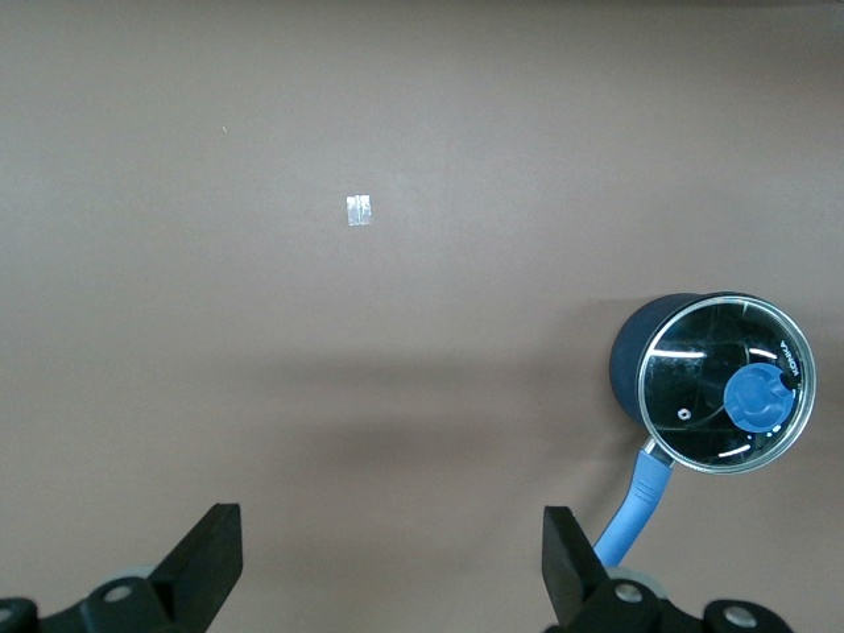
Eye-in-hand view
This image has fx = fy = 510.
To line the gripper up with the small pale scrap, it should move 60mm left and 149mm up.
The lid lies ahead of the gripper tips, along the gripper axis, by 304mm.
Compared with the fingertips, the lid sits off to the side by 288mm right.
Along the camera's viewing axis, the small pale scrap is 535mm out.
